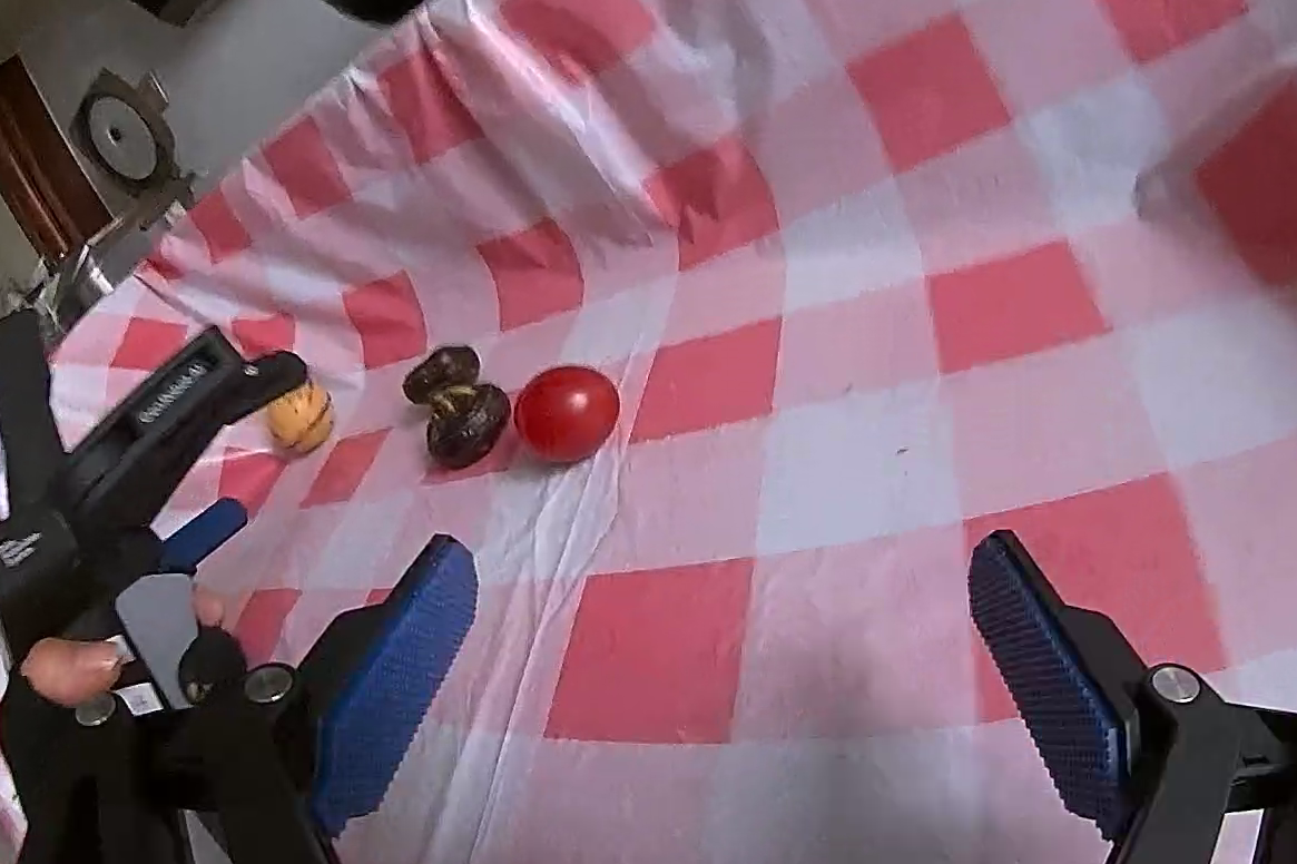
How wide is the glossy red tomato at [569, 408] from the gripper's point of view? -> 3.5 cm
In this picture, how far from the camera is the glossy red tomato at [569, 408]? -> 24.0 cm
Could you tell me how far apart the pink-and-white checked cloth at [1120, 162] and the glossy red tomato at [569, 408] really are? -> 22.6 cm
